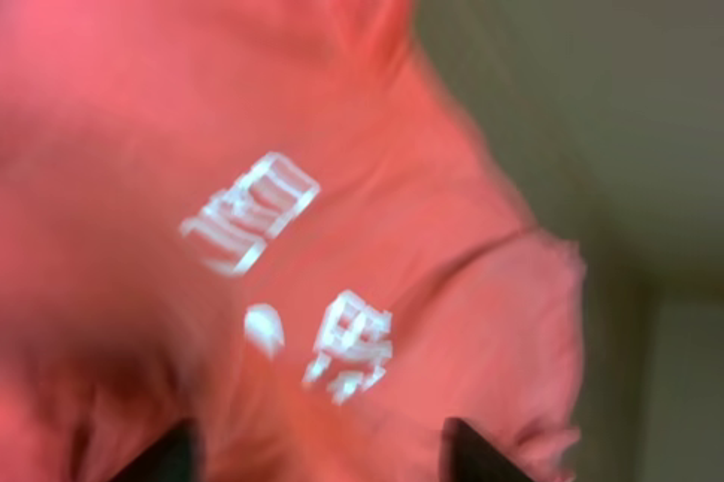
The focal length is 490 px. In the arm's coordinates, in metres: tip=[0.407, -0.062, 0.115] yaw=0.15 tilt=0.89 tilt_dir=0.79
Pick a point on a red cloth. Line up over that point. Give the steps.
Red cloth: at (211, 87)
Where the gripper would land: (85, 361)
Gap right in the image ≈ 0.053 m
Gap up in the image ≈ 0.123 m
Image right, in the arm's axes = (cos(yaw), sin(yaw)) = (cos(0.15), sin(0.15)) = (0.989, 0.149)
Image up, in the arm's axes = (-sin(yaw), cos(yaw)) = (-0.149, 0.989)
Move = gap right × image right + gap up × image up = 0.053 × (0.989, 0.149) + 0.123 × (-0.149, 0.989) = (0.034, 0.130) m
New position = tip + move = (0.407, -0.062) + (0.034, 0.130) = (0.441, 0.068) m
Length of the move = √(0.034² + 0.130²) = 0.134 m
Already lined up (within 0.02 m)? 0.134 ≥ 0.02, so no
